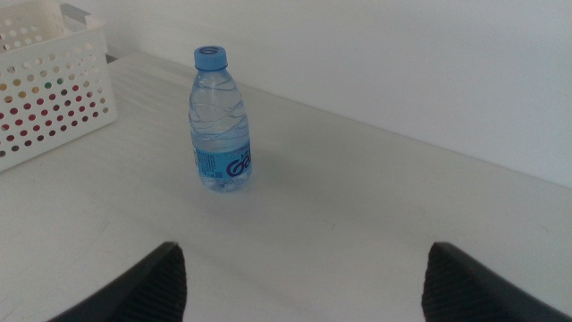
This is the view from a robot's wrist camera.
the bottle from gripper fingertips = 31.8 cm
